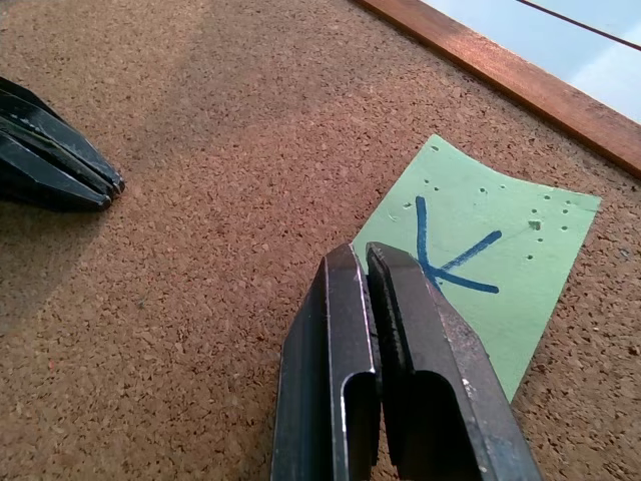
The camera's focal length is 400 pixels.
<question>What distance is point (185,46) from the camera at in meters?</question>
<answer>0.176 metres</answer>
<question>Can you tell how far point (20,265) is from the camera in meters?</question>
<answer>0.124 metres</answer>
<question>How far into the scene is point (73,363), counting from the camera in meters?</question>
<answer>0.106 metres</answer>
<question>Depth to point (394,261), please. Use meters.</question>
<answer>0.087 metres</answer>
